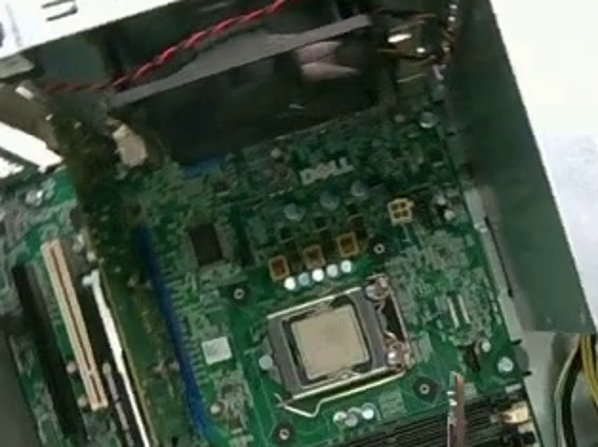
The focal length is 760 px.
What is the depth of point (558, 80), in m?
0.245
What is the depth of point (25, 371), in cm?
38.1
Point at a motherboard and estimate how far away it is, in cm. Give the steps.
Location: (244, 328)
Opposite edges: (30, 407), (490, 276)
Apparent size = √((490 - 30)² + (407 - 276)²) = 478 px
Real size ≈ 24.3 cm
Distance from the camera = focal length · real size / apparent size = 760 · 24.3 / 478 = 38.6 cm
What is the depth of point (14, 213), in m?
0.381
